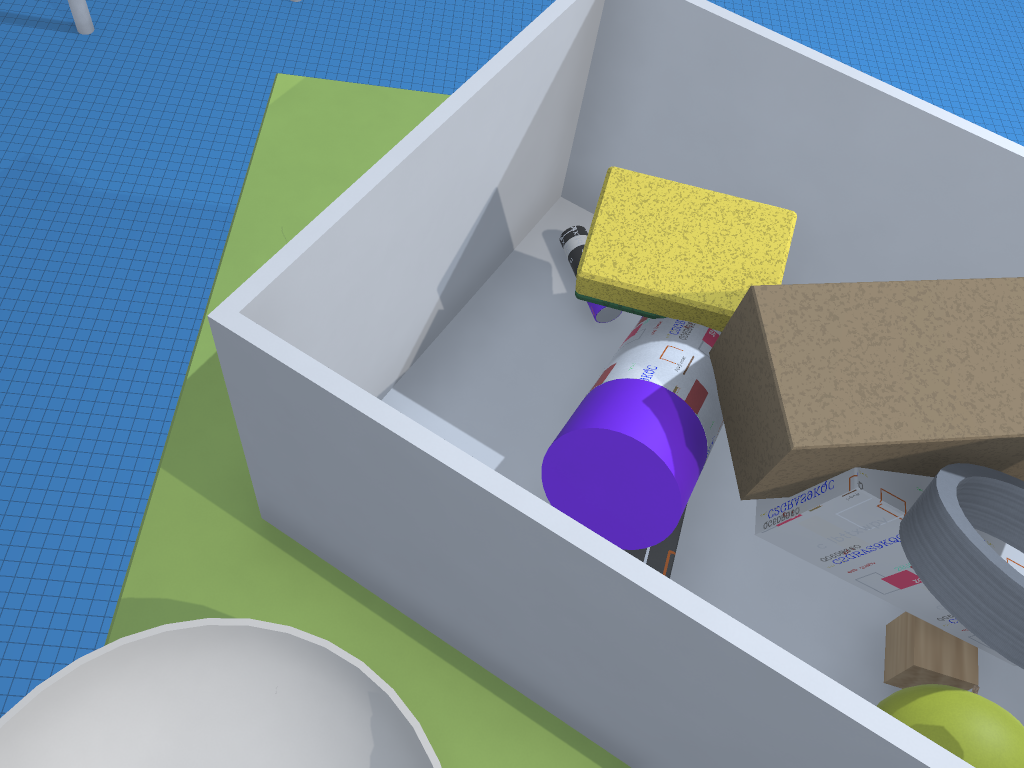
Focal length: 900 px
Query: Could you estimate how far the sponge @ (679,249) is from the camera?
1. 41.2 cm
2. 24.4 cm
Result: 1
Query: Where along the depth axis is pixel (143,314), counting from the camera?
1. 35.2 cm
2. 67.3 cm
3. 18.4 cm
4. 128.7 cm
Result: 4
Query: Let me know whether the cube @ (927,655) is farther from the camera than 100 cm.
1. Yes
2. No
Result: 2
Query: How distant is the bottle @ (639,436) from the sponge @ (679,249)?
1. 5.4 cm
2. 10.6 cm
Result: 2
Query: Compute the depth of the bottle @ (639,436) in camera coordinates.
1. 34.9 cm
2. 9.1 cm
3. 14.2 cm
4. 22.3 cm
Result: 1
